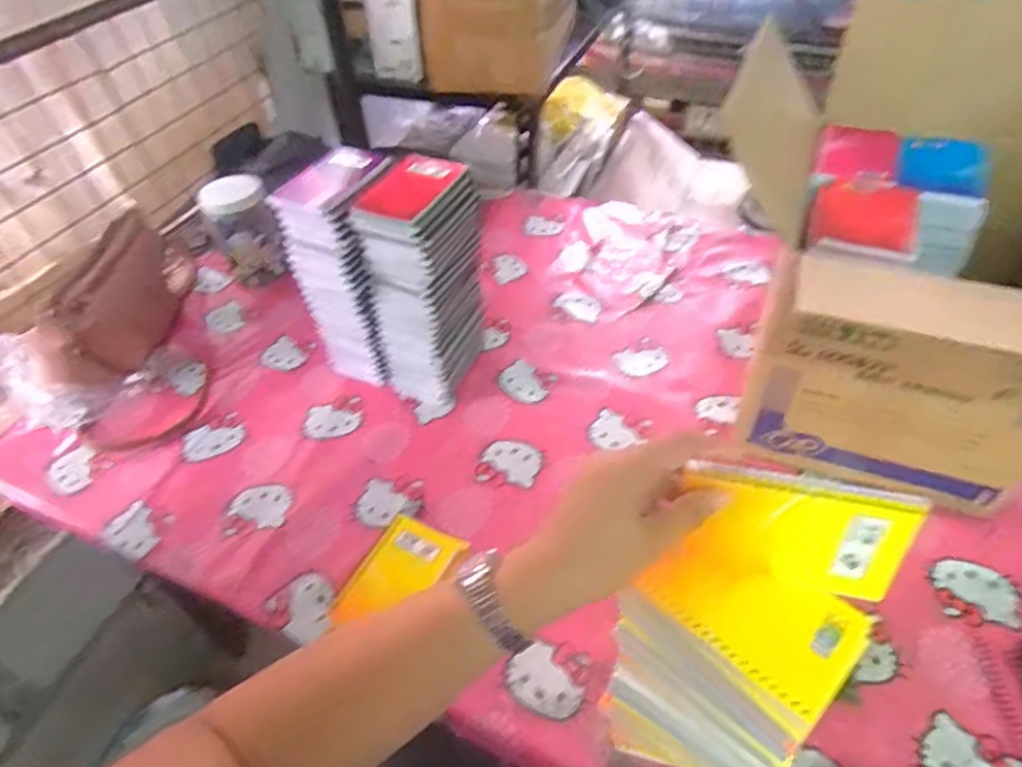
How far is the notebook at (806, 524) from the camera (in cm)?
36.8
